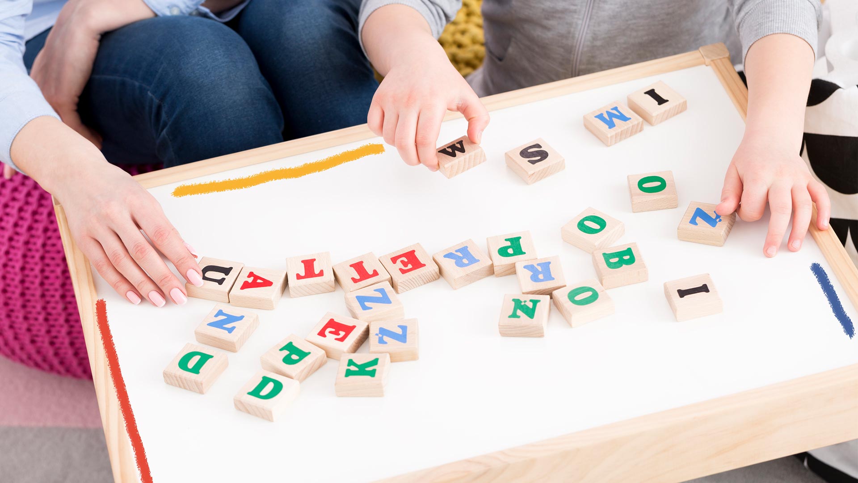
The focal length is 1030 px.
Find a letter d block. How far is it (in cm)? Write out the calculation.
Location: (195, 368)
Edge pixels: (164, 377), (225, 359)
Span in pixels = sqrt((225 - 164)**2 + (377 - 359)**2) = 64 px
True span ~ 4.4 cm
Distance from the camera = focal length * true span / span in pixels = 1030 * 4.4 / 64 = 70.8 cm
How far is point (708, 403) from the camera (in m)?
0.658
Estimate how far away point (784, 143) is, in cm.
76.3
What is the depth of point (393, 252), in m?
0.769
